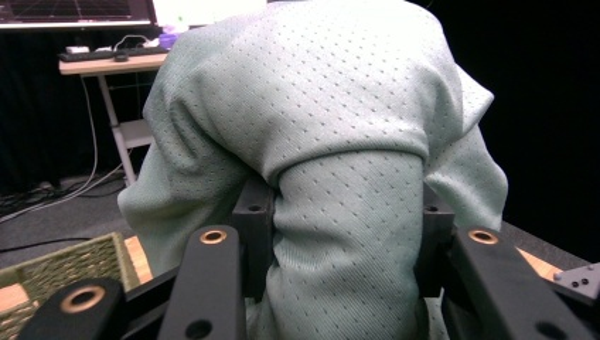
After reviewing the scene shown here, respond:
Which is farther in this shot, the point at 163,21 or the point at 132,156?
the point at 132,156

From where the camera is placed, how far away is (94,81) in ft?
5.192

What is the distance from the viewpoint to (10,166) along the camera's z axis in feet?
5.097

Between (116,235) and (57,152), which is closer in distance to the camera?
(116,235)

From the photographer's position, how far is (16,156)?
1.568 m

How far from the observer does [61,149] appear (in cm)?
167.0

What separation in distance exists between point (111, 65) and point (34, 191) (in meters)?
0.994

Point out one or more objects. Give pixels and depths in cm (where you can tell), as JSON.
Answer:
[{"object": "cloth", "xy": [340, 121]}, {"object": "basket", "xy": [67, 262], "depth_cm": 30.0}]

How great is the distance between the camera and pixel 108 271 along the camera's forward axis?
12.88 inches

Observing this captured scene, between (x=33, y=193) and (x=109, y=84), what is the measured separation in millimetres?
739

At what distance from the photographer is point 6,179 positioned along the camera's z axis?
1582 mm

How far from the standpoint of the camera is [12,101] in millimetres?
1468

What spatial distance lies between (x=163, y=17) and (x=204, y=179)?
5.743ft

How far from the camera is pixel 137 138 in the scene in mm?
1720

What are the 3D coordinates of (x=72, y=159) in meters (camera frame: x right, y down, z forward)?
(-1.285, -0.063, 1.720)

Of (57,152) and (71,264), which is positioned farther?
(57,152)

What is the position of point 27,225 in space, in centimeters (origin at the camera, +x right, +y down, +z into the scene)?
(-135.6, 27.5, 151.4)

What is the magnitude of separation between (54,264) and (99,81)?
150.1 centimetres
